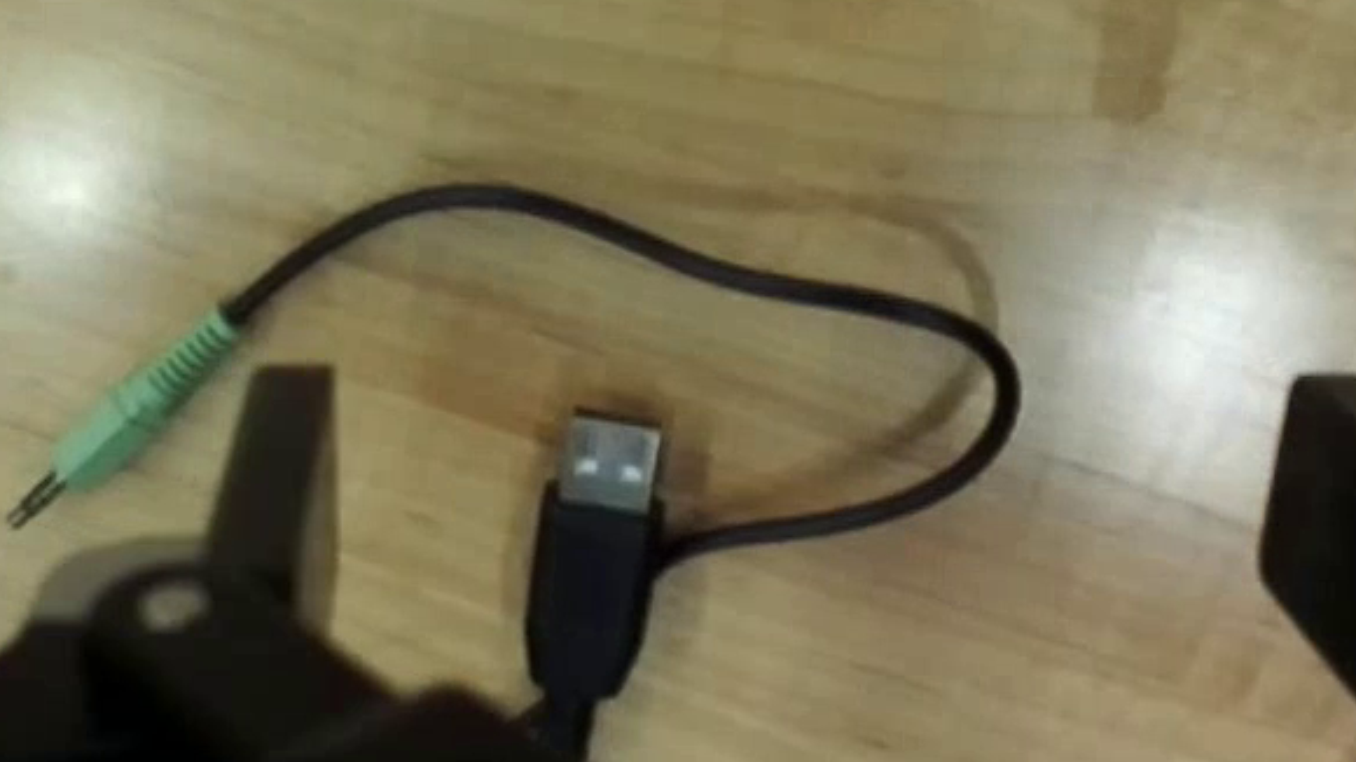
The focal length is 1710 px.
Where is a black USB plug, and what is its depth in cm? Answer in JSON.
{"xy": [602, 499], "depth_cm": 22.6}
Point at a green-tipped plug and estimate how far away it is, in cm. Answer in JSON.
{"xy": [146, 400], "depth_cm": 24.0}
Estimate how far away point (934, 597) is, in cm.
23.1
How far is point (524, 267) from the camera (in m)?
0.23
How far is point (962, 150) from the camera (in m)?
0.21
